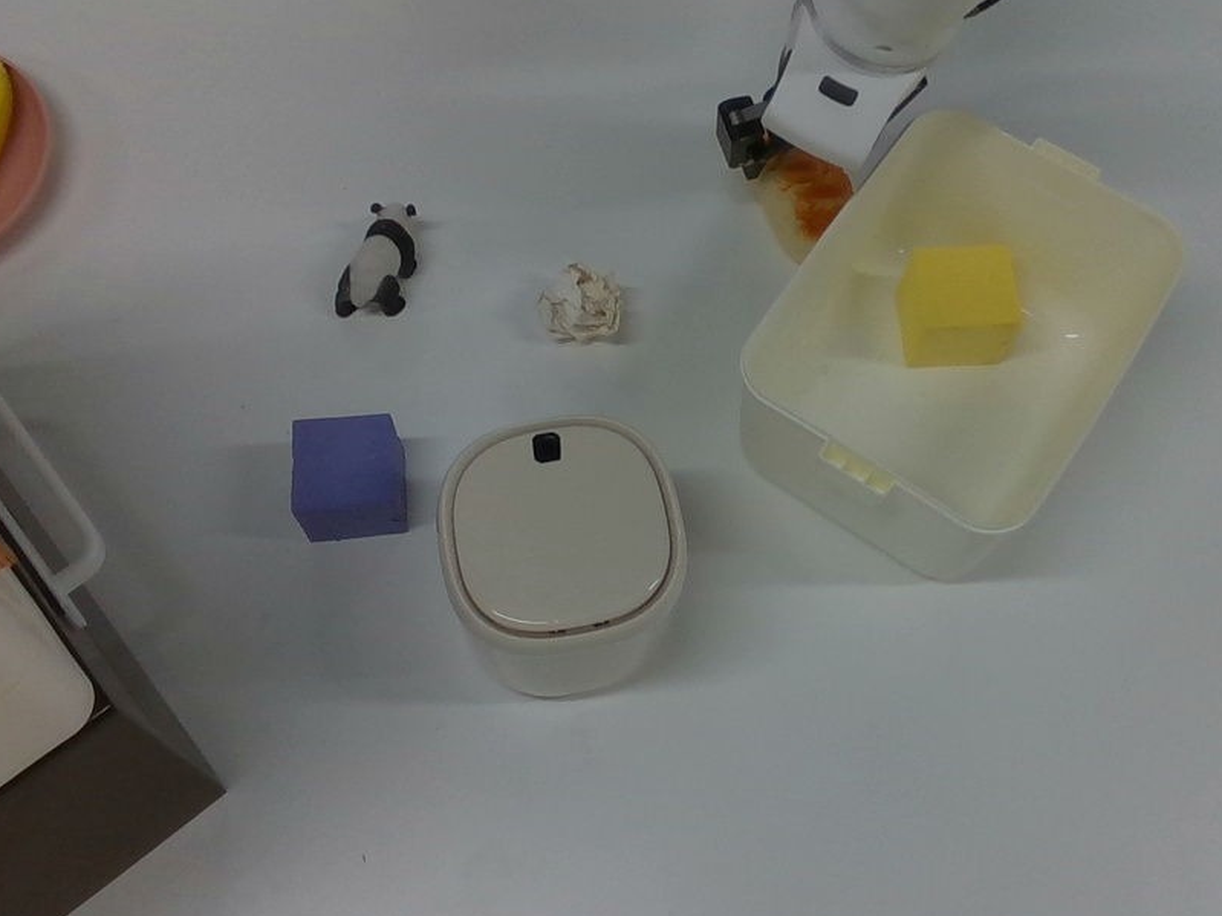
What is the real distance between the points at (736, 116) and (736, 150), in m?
0.033
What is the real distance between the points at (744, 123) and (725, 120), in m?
0.019
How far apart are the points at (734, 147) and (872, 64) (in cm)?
15.2
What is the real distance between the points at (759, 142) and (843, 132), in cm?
16.8
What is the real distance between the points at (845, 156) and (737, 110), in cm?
12.6
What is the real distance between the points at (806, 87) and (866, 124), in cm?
3.9
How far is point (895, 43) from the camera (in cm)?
73.2
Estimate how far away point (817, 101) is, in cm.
75.9
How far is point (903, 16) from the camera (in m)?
0.698
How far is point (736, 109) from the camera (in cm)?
86.7
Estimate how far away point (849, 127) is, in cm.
76.0
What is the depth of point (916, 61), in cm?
75.2
